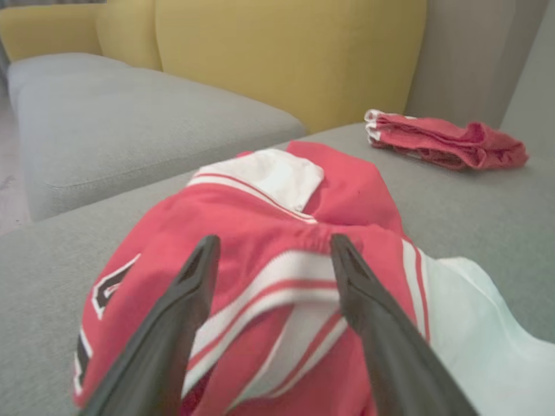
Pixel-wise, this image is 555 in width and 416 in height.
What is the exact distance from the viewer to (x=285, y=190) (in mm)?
194

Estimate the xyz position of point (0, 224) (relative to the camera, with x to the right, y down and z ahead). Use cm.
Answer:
(-91.7, 5.3, 88.7)

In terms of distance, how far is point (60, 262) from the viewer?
0.667 ft

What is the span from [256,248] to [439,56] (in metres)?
0.851

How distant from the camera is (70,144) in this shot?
0.484 meters

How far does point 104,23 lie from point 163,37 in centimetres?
102.7

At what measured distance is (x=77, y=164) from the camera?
43.8 centimetres

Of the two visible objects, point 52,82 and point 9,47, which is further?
point 9,47

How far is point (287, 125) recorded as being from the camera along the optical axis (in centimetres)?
65.0

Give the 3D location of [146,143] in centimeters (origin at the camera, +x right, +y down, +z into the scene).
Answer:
(-22.8, -11.2, 49.3)

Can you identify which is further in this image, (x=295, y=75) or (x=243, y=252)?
(x=295, y=75)

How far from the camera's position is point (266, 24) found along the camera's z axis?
737mm

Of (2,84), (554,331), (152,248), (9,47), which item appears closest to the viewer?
(152,248)

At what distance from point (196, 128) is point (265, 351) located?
52.1 cm

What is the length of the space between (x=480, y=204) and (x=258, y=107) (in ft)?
1.807

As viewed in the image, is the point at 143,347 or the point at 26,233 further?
the point at 26,233

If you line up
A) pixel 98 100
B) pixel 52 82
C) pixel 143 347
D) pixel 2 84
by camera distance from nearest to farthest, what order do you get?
1. pixel 143 347
2. pixel 98 100
3. pixel 52 82
4. pixel 2 84

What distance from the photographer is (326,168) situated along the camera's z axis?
23.7 cm

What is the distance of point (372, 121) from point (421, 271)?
28.2cm

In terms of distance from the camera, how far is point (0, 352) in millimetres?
140

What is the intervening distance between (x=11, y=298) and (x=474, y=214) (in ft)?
1.220

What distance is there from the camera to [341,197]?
0.623ft

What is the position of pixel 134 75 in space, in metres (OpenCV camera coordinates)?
(-0.505, -0.468, 0.999)
